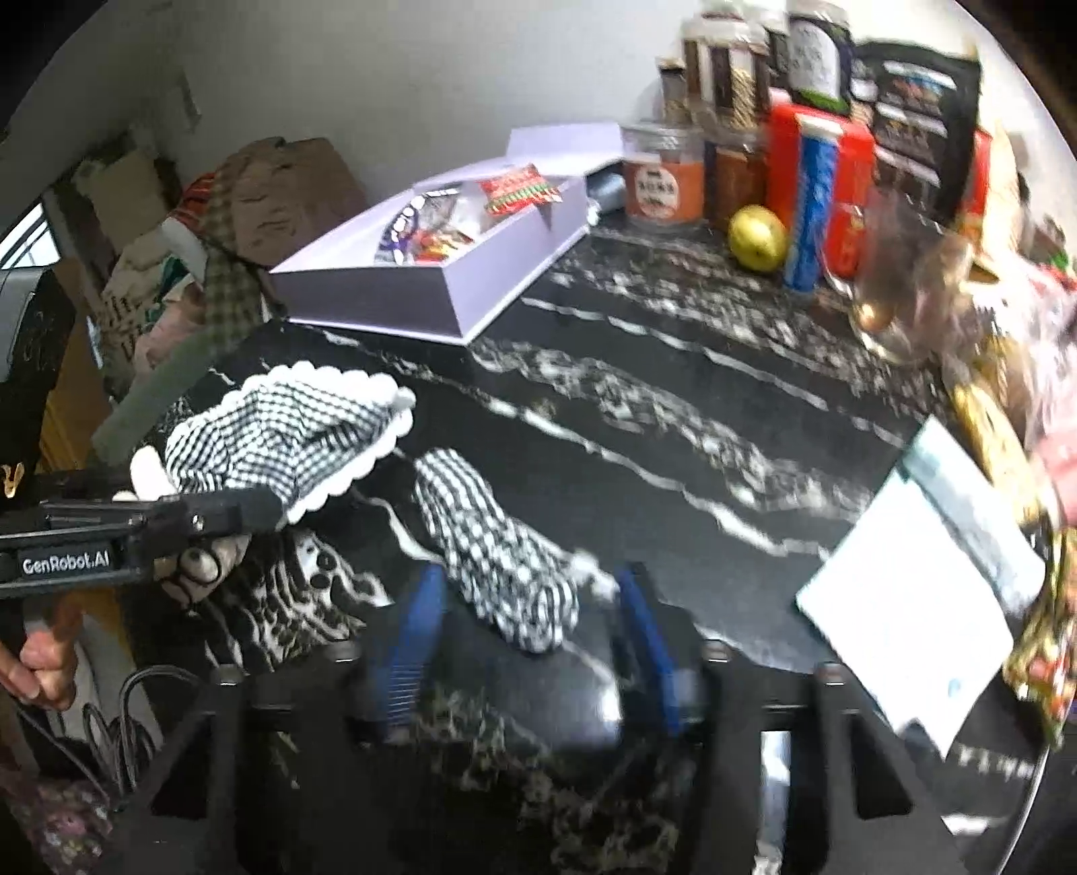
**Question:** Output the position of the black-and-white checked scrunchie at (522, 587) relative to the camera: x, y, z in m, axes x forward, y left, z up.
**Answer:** (0.132, 0.003, -0.042)

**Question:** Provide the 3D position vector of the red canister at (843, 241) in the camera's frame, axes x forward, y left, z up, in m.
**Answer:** (0.243, -0.266, 0.188)

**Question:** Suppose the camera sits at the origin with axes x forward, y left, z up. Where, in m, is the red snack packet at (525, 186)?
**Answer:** (0.291, 0.006, 0.227)

